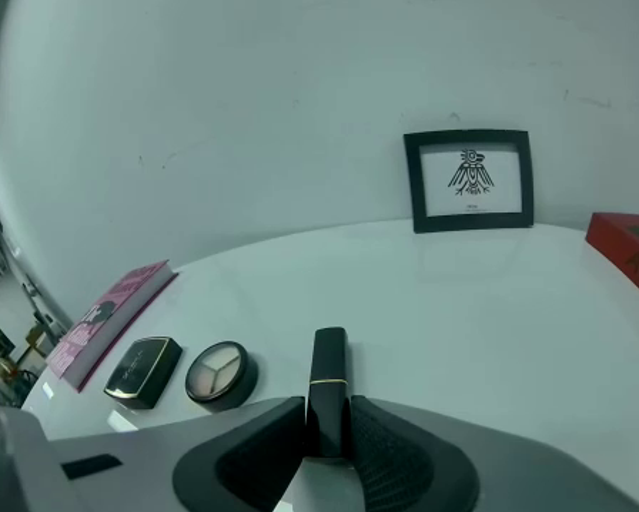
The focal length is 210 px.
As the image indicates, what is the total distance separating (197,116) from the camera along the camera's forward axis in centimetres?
28.1

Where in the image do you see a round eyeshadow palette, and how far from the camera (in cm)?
(221, 375), 11.8 cm

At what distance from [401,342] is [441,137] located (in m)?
0.229

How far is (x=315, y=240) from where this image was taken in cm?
29.7

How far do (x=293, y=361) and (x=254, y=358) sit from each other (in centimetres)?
3.3

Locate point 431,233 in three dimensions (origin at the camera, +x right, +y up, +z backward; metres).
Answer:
(0.132, 0.030, -0.240)

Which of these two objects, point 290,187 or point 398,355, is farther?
point 290,187

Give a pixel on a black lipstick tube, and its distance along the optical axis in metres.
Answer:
[328, 372], 0.109 metres

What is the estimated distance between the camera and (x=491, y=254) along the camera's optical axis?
0.590 feet

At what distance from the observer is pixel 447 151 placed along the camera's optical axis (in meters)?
0.219

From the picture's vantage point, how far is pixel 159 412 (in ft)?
0.380

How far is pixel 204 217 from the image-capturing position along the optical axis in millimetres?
372

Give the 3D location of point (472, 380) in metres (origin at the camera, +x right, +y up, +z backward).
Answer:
(0.086, -0.066, -0.091)

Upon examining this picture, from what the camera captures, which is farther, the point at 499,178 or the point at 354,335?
the point at 499,178

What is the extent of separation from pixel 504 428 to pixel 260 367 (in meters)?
0.154

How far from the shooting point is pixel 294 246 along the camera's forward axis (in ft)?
0.985

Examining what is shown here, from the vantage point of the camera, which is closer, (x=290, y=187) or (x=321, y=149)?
(x=321, y=149)

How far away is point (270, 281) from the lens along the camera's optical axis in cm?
23.5

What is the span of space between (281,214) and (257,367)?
0.242 meters
